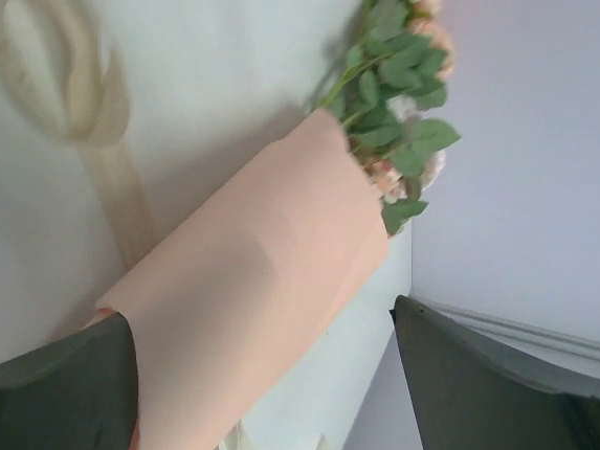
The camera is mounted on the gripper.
To line the gripper up with the cream ribbon seen at [88, 120], it needs to move 3.3 inches to the left.
The forward offset of the cream ribbon seen at [88, 120] from the gripper's fingertips along the tool axis is 3.2 inches.
